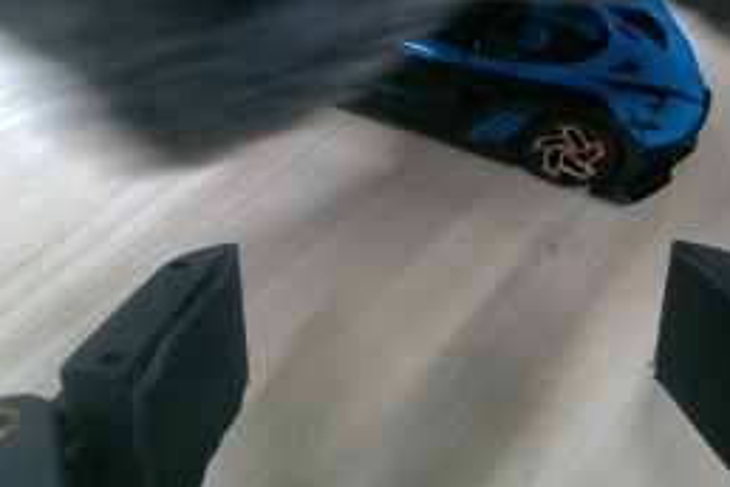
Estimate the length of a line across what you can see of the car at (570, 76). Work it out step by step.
Actual size ~ 6.3 cm
Endpoints: (446, 31), (701, 124)
Size in pixels = sqrt((701 - 446)**2 + (124 - 31)**2) = 271 px
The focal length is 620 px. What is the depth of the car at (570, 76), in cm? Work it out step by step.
Distance from the camera = focal length * actual size / size in pixels = 620 * 6.3 / 271 = 14.4 cm
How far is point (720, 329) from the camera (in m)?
0.077
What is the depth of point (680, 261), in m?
0.084
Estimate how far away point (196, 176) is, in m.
0.145
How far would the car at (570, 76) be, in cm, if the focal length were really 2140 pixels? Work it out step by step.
Distance from the camera = focal length * actual size / size in pixels = 2140 * 6.3 / 271 = 49.7 cm
